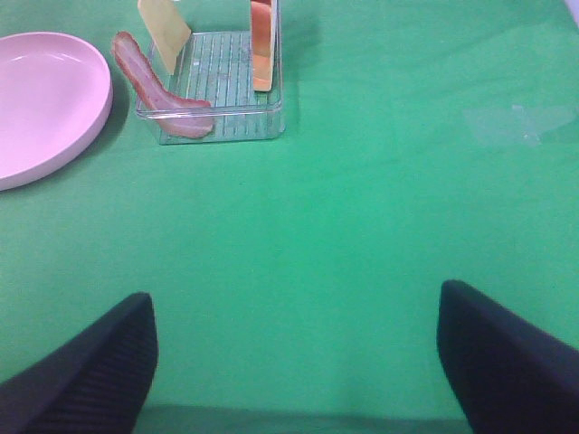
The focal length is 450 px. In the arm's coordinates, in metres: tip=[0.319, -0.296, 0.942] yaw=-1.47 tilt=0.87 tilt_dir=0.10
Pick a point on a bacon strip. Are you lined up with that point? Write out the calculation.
Bacon strip: at (136, 67)
Spot straight below the gripper: (280, 397)
Error right in the picture ≈ -0.124 m
Error up in the picture ≈ 0.260 m
Picture right, in the arm's axes = (cos(yaw), sin(yaw)) = (cos(-1.47), sin(-1.47)) = (0.101, -0.995)
Picture up, in the arm's axes = (-sin(yaw), cos(yaw)) = (0.995, 0.101)
Move = error right × picture right + error up × picture up = -0.124 × (0.101, -0.995) + 0.260 × (0.995, 0.101) = (0.246, 0.150) m
Target = tip + move = (0.319, -0.296) + (0.246, 0.150) = (0.565, -0.146) m
Distance to move = √(0.246² + 0.150²) = 0.288 m
Lined up (within 0.02 m)? 0.288 ≥ 0.02, so no
